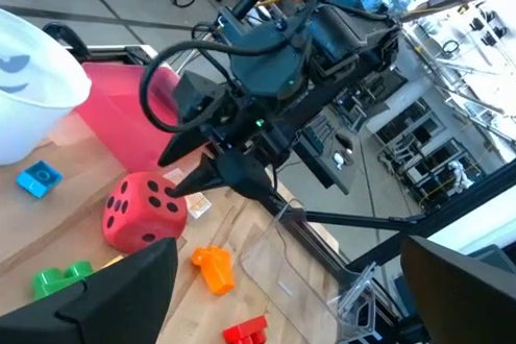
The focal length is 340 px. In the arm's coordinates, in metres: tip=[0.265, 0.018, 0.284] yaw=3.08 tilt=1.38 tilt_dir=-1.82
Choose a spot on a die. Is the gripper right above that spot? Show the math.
Die: pixel (142, 206)
Spot straight below the gripper: below the picture
Error right in the picture ≈ 0.004 m
Error up in the picture ≈ 0.236 m
Picture right, in the arm's axes = (cos(yaw), sin(yaw)) = (cos(3.08), sin(3.08)) = (-0.998, 0.062)
Picture up, in the arm's axes = (-sin(yaw), cos(yaw)) = (-0.062, -0.998)
Move = error right · picture right + error up · picture up = 0.004 · (-0.998, 0.062) + 0.236 · (-0.062, -0.998) = (-0.019, -0.235) m
New position = tip + move = (0.265, 0.018) + (-0.019, -0.235) = (0.246, -0.217) m
Length of the move = √((-0.019)² + (-0.235)²) = 0.236 m
Lined up (within 0.02 m)? 0.236 ≥ 0.02, so no
